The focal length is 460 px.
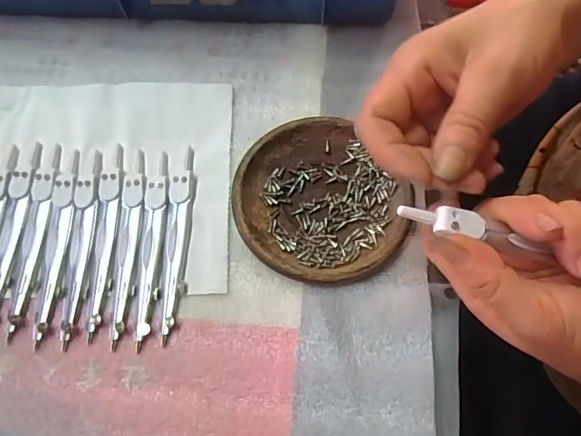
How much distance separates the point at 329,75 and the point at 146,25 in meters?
0.148

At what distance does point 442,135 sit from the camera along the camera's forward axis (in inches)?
8.45

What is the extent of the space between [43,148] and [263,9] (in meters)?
0.186

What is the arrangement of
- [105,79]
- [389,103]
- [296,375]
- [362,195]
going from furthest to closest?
1. [105,79]
2. [362,195]
3. [296,375]
4. [389,103]

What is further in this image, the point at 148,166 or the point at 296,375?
the point at 148,166

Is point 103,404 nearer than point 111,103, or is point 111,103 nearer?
point 103,404

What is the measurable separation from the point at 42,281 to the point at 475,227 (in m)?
0.266

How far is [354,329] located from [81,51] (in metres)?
0.290

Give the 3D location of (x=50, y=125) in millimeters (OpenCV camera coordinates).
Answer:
(-170, -65, 335)

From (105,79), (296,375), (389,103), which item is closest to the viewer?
(389,103)

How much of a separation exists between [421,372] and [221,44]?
0.272 m

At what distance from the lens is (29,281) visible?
30.3 centimetres

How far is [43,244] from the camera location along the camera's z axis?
309 millimetres

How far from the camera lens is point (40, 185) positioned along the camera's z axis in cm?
31.7

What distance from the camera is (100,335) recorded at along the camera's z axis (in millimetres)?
291

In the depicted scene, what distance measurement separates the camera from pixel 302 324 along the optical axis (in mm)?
285

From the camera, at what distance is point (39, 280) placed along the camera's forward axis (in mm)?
303

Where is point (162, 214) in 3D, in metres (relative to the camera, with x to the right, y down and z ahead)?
(-0.085, -0.002, 0.311)

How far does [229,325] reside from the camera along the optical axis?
292 mm

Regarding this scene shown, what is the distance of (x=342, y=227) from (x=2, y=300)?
22.3cm

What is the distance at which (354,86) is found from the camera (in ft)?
1.099

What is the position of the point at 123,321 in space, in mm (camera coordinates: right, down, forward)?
(-104, 65, 292)

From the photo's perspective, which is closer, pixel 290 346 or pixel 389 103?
pixel 389 103
